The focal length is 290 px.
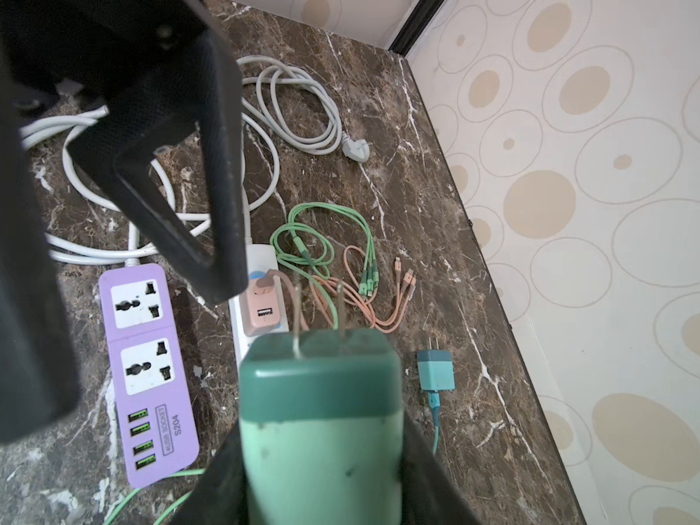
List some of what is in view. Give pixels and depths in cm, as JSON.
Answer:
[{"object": "white power strip", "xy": [263, 257], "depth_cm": 30.5}, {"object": "plug", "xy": [320, 409], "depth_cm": 6.9}, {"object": "purple power strip", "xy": [145, 377], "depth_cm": 22.0}]

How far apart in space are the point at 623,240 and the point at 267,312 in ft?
1.612

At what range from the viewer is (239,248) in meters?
0.098

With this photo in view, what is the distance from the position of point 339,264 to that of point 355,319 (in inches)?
2.73

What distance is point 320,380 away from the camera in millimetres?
69

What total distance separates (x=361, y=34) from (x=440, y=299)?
557 mm

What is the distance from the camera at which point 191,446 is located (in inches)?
8.75

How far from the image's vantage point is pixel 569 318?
19.72 inches

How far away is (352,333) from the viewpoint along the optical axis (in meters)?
0.087

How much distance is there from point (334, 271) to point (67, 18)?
0.324 m

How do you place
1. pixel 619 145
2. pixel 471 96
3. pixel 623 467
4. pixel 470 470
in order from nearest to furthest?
pixel 470 470
pixel 619 145
pixel 623 467
pixel 471 96

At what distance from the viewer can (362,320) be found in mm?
382

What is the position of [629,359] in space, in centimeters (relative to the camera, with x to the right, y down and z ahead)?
(38.8, 12.6, 45.0)

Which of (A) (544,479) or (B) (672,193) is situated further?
(A) (544,479)

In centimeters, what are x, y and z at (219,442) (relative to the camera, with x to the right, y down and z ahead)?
(-11.9, 15.3, 25.8)

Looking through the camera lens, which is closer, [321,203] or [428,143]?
[321,203]

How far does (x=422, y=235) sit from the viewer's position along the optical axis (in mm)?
493

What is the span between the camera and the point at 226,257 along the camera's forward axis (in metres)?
0.098
